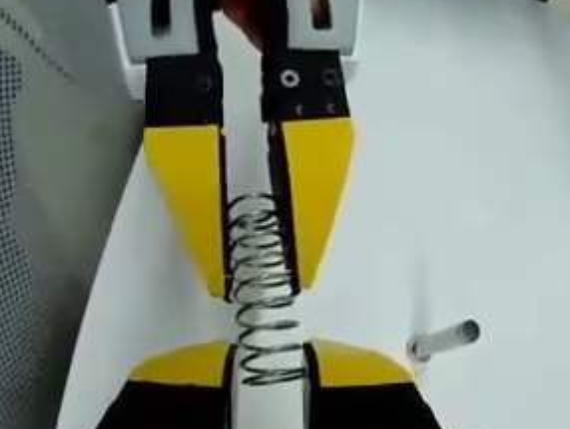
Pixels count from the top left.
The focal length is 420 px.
Q: So is pixel (190, 26) further from the camera than 20 centimeters, would you say? True or false?
A: false
Q: distance from pixel (473, 330) to pixel (190, 26)?
A: 17.3 centimeters
Q: Between pixel (218, 80) and pixel (230, 144), which is nearer the lens?
A: pixel (218, 80)
Q: Please compare pixel (112, 50) and pixel (307, 66) and say which is nearer to the camera.
A: pixel (307, 66)
Q: How far away does pixel (555, 344) sit from the point where this was shot?
A: 24.0 centimeters
